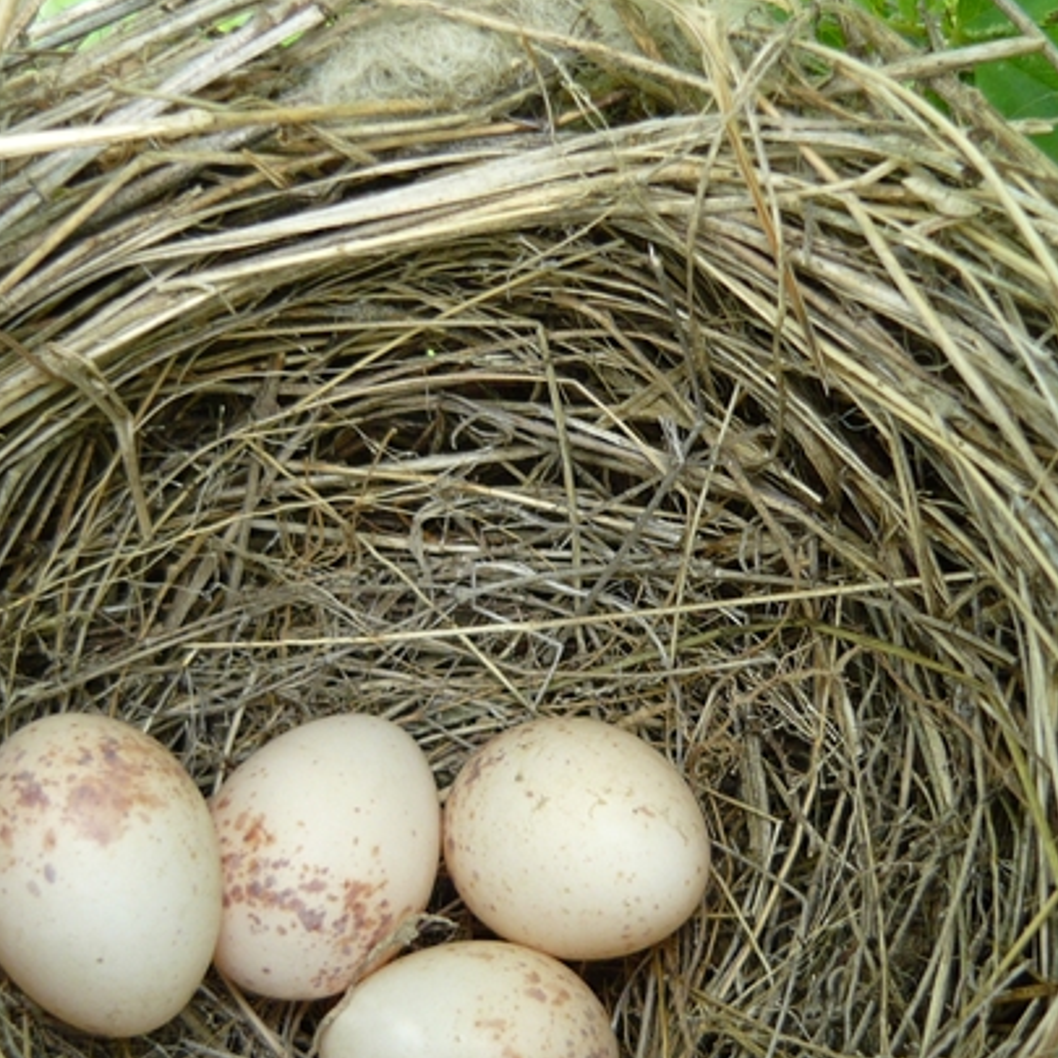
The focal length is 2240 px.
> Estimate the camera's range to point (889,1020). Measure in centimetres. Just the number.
16.4
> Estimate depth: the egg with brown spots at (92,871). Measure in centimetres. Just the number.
15.4
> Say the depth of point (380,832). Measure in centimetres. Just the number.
17.0
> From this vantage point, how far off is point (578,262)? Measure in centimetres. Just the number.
16.3
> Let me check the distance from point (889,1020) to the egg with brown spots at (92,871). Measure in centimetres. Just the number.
5.8
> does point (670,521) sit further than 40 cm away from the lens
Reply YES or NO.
NO
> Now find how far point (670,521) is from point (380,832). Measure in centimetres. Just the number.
3.3
